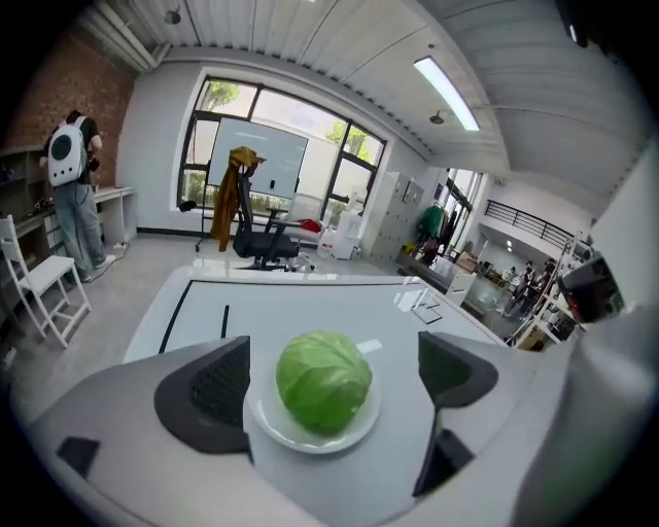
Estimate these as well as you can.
### What is the depth value of the office chair at (x=263, y=242)?
1.30 metres.

### How far off is the spot at pixel (x=321, y=138) from whoever took this picture?
2.35 metres.

### Camera-to-spot at pixel (x=348, y=125) range?
2.33 metres.

### Give me the range from the camera to the spot at pixel (x=296, y=285).
0.32 metres.

### Taking 7.3 metres as the threshold, is the spot at pixel (x=402, y=215) beyond it from the camera? Reply YES or NO.
NO.

### Which is the far one, the spot at pixel (x=377, y=139) or the spot at pixel (x=475, y=255)?
The spot at pixel (x=475, y=255).

### How far apart are the spot at pixel (x=348, y=125) and the office chair at (x=263, y=242) in real space, point to point?
2.77 metres.

### how far away is the spot at pixel (x=475, y=255) from the spot at pixel (x=296, y=285)
7.61 metres.

